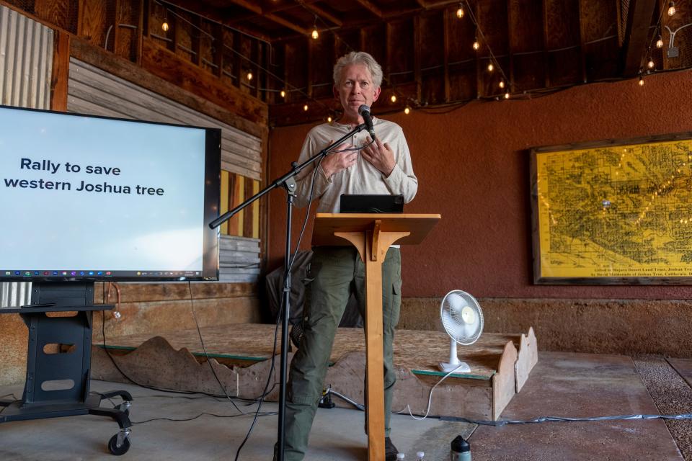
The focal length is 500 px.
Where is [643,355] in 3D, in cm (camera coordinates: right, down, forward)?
(302, 127, 509)

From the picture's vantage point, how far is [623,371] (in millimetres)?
4262

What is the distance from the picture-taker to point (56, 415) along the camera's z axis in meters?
2.34

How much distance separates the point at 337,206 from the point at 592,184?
13.8 ft

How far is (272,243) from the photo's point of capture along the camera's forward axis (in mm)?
7086

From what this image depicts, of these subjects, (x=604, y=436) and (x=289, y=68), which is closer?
(x=604, y=436)

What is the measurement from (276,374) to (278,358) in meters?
0.10

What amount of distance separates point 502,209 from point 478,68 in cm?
176

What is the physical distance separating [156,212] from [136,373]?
1.77 metres

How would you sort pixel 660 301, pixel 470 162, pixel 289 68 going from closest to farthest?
pixel 660 301 < pixel 470 162 < pixel 289 68

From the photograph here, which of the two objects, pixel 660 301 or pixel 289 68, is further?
pixel 289 68

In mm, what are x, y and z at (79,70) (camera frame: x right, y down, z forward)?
(-2500, -1505, 4695)

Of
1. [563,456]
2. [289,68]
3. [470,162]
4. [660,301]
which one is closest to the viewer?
[563,456]

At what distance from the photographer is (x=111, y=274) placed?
260 centimetres

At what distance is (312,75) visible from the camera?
705 centimetres

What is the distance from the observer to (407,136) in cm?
642

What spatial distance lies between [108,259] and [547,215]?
466cm

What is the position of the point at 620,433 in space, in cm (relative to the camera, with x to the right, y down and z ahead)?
(142, 105, 259)

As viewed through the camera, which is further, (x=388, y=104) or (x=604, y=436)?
(x=388, y=104)

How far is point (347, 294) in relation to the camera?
224cm

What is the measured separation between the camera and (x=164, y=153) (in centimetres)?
278

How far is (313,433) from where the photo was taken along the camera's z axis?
2.62 m

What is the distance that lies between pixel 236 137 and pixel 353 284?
4.84 m
